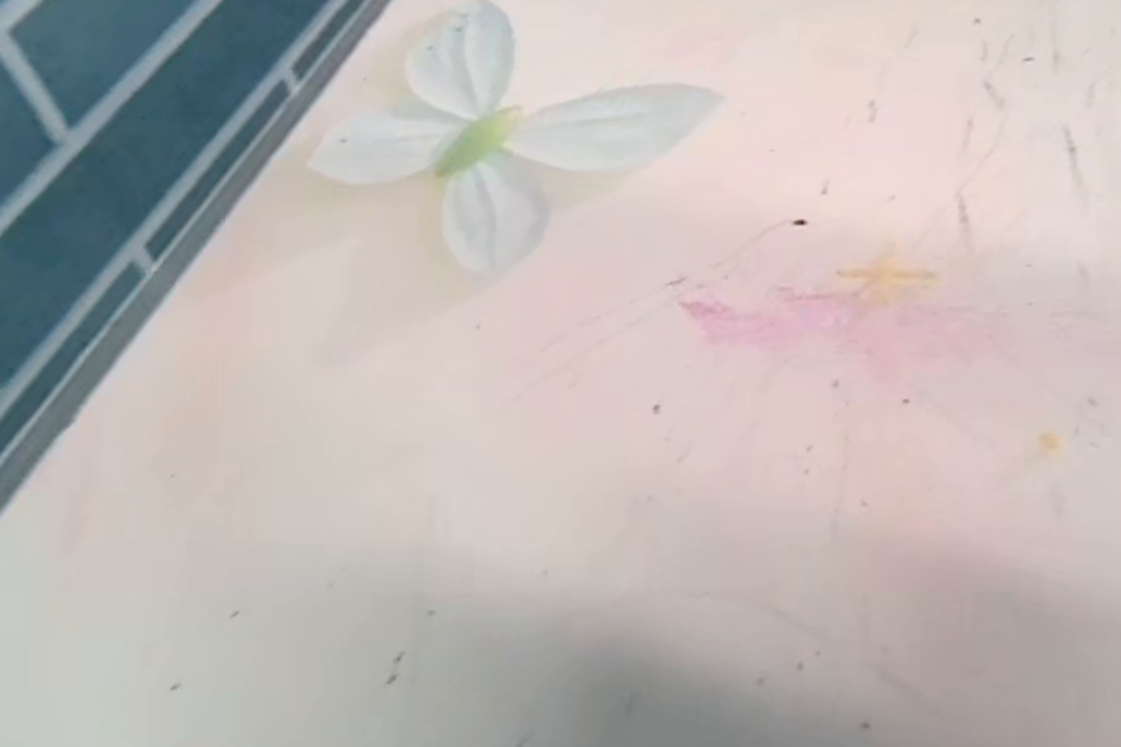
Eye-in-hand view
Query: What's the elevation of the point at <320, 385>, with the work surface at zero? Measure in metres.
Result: 0.000 m
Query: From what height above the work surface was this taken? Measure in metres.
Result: 0.195 m
